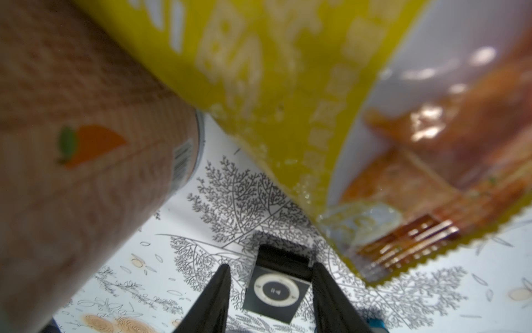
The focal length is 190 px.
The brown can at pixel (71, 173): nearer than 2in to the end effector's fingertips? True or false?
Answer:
False.
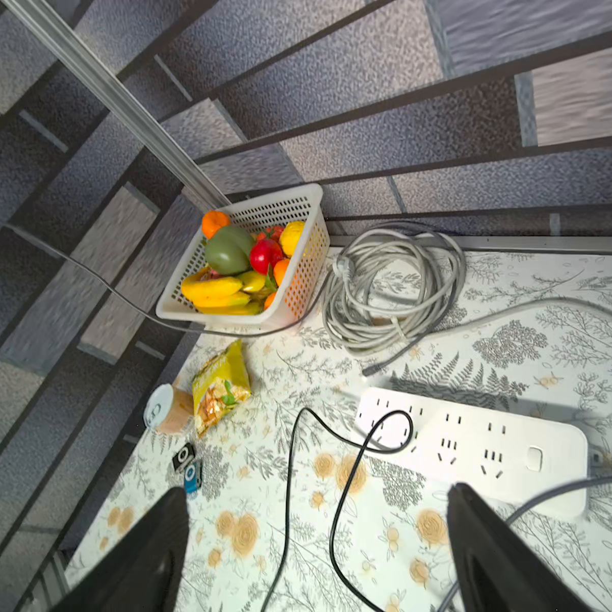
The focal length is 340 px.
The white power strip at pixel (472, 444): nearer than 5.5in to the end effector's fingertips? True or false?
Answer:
False.
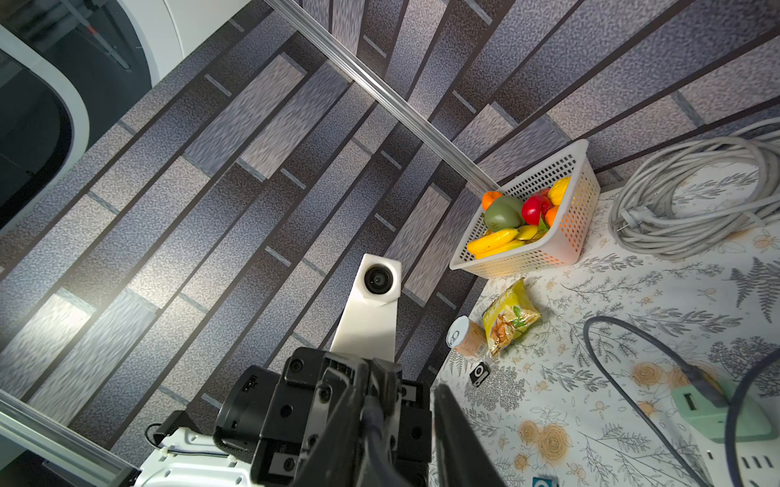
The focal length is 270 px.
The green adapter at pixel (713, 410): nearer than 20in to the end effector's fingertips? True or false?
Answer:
True.
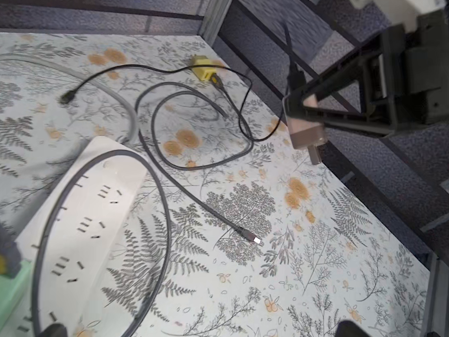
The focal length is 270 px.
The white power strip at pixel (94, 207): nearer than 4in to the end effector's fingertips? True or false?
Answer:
False.
